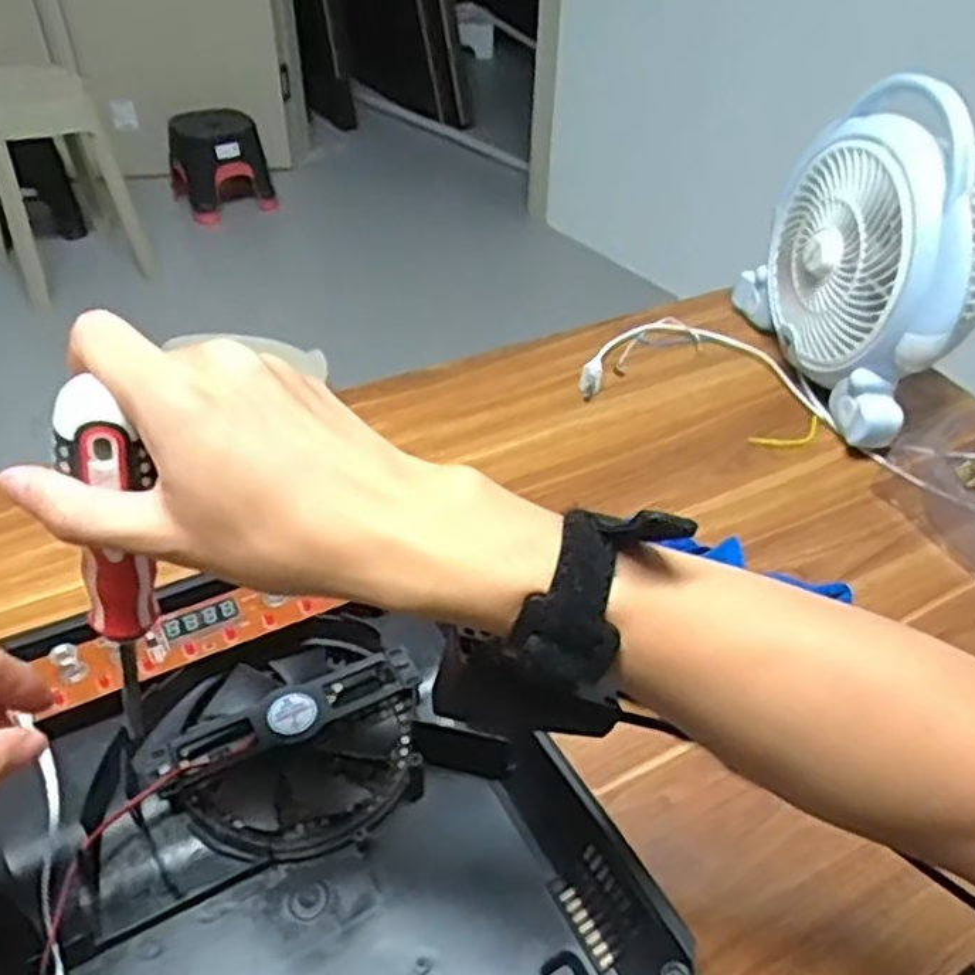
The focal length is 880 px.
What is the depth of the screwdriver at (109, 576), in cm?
34.0
